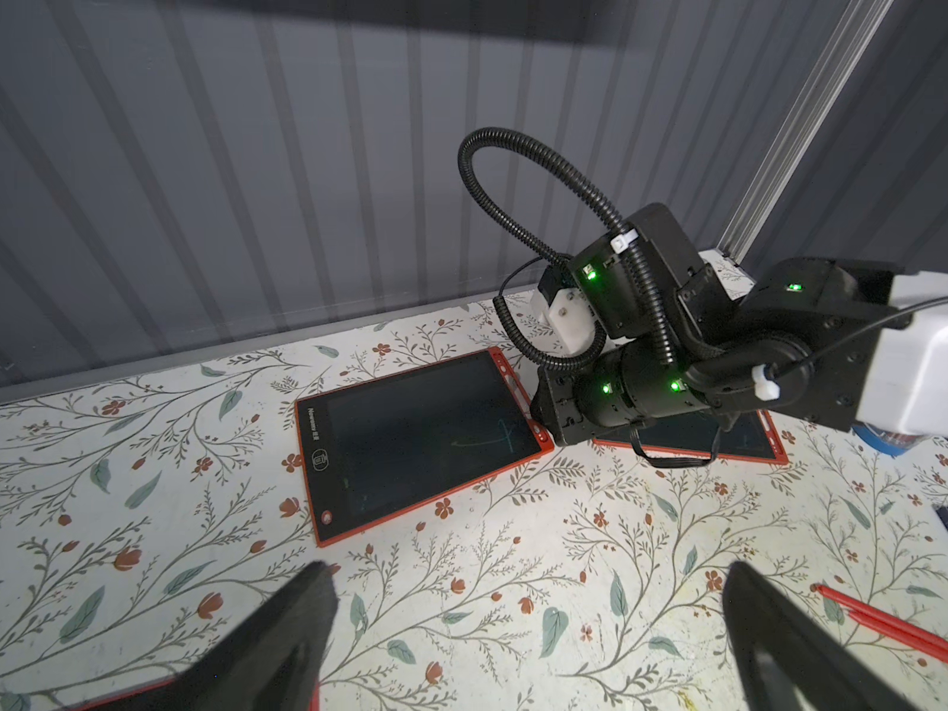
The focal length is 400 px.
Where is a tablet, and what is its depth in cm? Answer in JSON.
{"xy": [405, 435], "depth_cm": 38.8}
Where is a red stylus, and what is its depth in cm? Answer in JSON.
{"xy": [828, 591], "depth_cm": 35.5}
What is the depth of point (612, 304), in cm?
24.4
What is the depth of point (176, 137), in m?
0.322
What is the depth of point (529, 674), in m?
0.285
